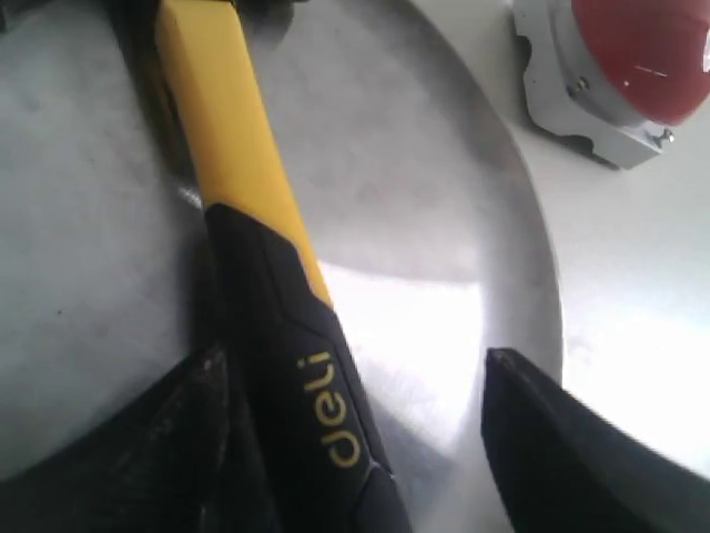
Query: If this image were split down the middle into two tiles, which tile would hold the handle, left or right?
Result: left
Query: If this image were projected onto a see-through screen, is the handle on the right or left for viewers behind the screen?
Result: right
